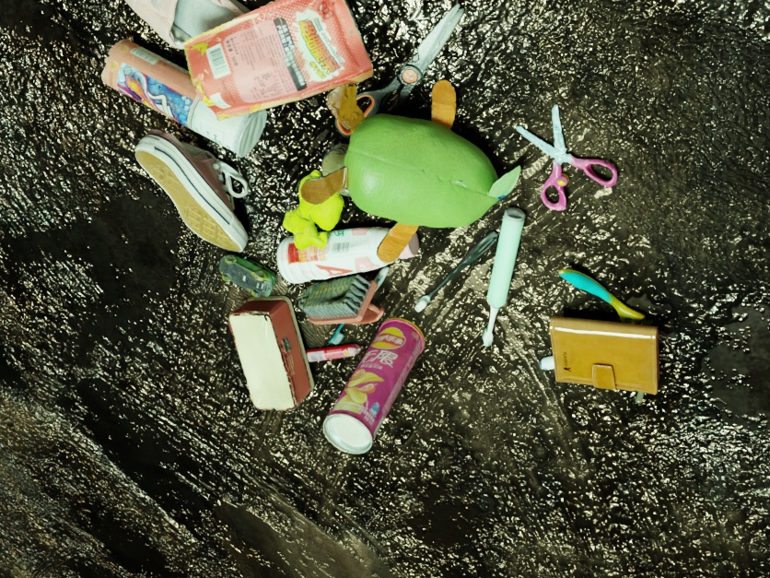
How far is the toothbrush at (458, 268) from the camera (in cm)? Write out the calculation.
Opposite edges: (414, 310), (497, 232)
Actual span across the view ≈ 15.3 cm
Span in the image = √((497 − 414)² + (310 − 232)²) = 114 px
Focal length ≈ 850 px
Depth = focal length × actual span ÷ span in the image = 850 × 15.3 ÷ 114 = 114.1 cm
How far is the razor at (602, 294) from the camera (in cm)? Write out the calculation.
Opposite edges: (565, 268), (640, 322)
Actual span across the view ≈ 11.6 cm
Span in the image = √((640 − 565)² + (322 − 268)²) = 92 px
Depth = focal length × actual span ÷ span in the image = 850 × 11.6 ÷ 92 = 107.2 cm
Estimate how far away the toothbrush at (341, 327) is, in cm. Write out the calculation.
Opposite edges: (390, 267), (330, 345)
Actual span across the view ≈ 14.4 cm
Span in the image = √((390 − 330)² + (345 − 267)²) = 98 px
Depth = focal length × actual span ÷ span in the image = 850 × 14.4 ÷ 98 = 124.9 cm
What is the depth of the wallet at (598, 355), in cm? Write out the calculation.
Opposite edges: (551, 349), (657, 361)
Actual span across the view ≈ 13.7 cm
Span in the image = √((657 − 551)² + (361 − 349)²) = 107 px
Depth = focal length × actual span ÷ span in the image = 850 × 13.7 ÷ 107 = 108.8 cm
